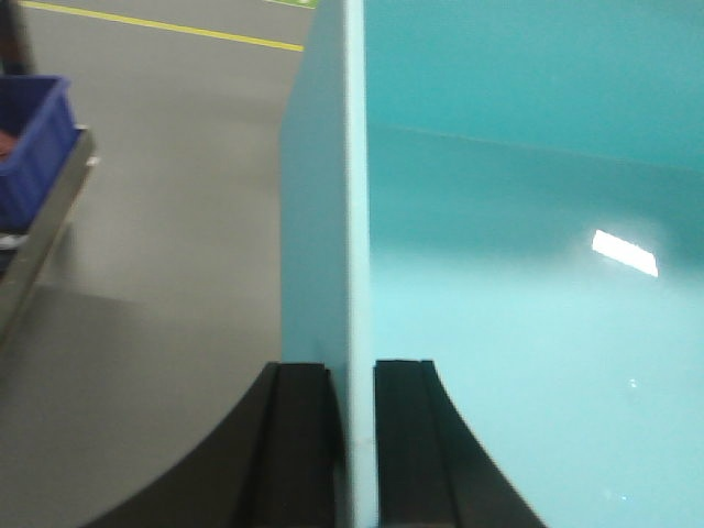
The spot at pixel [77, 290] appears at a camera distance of 56.3 in.
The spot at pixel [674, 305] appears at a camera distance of 9.8 in.
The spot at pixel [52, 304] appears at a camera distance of 55.4 in.
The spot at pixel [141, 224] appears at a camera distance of 53.6 in.
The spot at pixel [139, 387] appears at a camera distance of 50.4 in.
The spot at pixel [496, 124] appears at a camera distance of 10.1 in.
